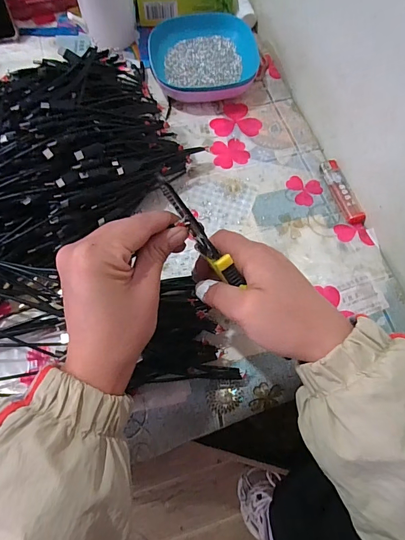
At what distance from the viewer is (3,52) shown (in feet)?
1.696

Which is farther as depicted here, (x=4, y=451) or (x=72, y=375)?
(x=72, y=375)

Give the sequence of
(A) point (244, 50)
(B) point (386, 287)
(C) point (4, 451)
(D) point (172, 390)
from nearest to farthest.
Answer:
(C) point (4, 451), (D) point (172, 390), (B) point (386, 287), (A) point (244, 50)

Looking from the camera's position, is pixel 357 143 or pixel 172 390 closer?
pixel 172 390

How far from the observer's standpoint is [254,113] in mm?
492

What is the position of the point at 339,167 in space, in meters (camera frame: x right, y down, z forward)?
(0.163, -0.122, 0.446)

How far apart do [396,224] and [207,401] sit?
0.257m

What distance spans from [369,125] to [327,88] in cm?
8.8

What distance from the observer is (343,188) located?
43.2cm

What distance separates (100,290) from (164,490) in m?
0.697

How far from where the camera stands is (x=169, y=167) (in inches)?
16.16

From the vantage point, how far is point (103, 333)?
0.227 meters

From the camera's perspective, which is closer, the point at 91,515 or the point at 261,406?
the point at 91,515

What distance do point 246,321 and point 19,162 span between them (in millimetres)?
257

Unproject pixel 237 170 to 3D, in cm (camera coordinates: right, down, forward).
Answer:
(4.2, -12.1, 45.2)

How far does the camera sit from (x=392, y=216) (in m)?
0.381

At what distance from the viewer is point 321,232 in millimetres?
421

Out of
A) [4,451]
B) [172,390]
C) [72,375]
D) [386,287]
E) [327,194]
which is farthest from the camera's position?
[327,194]

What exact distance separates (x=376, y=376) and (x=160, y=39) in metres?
0.493

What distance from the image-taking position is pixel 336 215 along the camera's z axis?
433 millimetres

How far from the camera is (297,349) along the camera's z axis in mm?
244

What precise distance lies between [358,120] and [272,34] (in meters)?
0.222

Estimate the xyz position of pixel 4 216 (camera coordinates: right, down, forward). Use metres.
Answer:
(-0.189, -0.051, 0.356)
